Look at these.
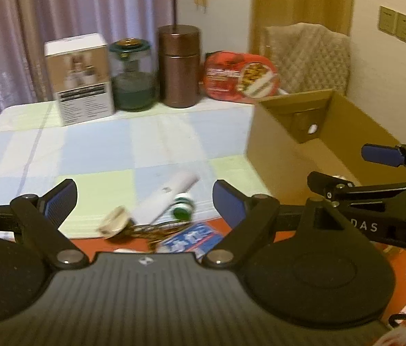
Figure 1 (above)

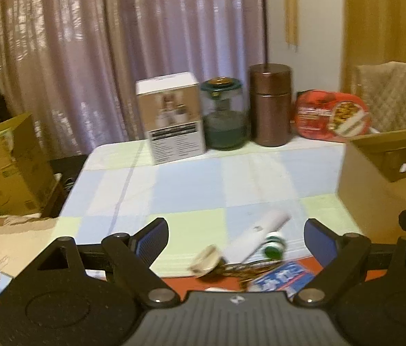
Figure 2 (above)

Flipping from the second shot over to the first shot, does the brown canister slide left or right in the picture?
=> left
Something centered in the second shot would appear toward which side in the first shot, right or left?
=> left
